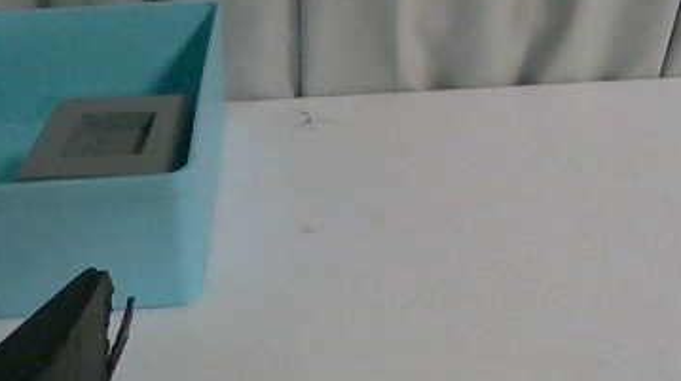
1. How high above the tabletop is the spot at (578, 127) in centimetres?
0.0 cm.
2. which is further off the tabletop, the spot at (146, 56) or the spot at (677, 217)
The spot at (146, 56).
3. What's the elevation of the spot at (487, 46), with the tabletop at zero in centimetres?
3.8 cm.
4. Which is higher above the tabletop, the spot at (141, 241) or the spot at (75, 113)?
The spot at (75, 113).
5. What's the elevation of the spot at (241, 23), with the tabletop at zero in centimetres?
7.5 cm.
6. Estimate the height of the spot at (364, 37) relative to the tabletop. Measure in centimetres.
5.7 cm.
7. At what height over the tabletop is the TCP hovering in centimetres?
26.6 cm.
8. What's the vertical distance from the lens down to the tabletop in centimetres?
33.7 cm.
